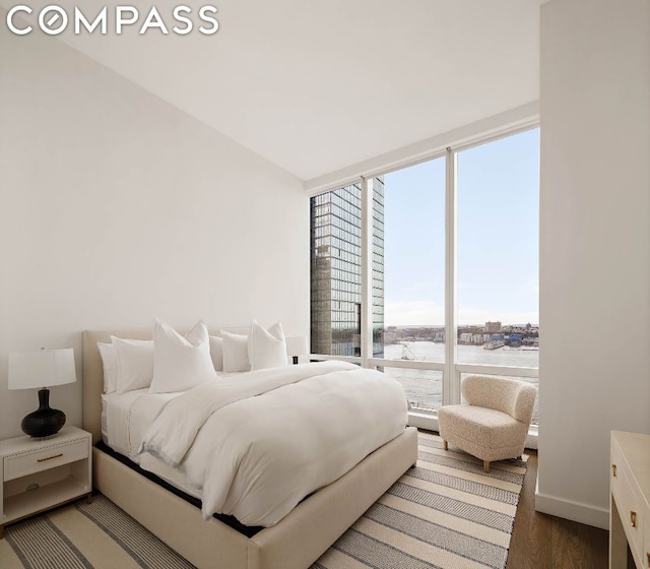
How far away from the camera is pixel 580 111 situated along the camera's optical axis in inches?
88.4

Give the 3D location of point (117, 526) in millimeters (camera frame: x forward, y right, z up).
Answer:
(2148, -1173, -1368)

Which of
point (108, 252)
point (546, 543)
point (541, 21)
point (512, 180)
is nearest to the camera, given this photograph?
point (546, 543)

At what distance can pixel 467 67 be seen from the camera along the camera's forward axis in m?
2.94

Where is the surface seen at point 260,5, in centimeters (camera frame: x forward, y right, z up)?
(239, -41, 175)

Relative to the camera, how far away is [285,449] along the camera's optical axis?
5.57ft

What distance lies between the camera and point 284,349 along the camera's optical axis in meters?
3.66

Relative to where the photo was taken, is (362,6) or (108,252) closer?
(362,6)

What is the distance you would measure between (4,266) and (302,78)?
2522 mm

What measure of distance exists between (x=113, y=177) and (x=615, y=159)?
345 centimetres

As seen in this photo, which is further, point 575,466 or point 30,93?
point 30,93

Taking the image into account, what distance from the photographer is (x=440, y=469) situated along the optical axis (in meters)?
2.92

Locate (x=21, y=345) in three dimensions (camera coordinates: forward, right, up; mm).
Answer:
(2459, -1960, -397)

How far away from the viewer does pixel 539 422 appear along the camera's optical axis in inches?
91.7

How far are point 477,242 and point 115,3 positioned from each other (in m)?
3.50

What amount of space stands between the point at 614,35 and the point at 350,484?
292cm

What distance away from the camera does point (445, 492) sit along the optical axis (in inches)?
101

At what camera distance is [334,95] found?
3.35 meters

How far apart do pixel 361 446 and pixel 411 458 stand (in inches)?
34.0

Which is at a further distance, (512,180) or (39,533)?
(512,180)

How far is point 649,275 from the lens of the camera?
6.61 feet

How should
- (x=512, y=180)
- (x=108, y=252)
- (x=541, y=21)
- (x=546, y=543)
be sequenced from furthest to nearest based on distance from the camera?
(x=512, y=180) → (x=108, y=252) → (x=541, y=21) → (x=546, y=543)

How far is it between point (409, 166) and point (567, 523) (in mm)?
3484
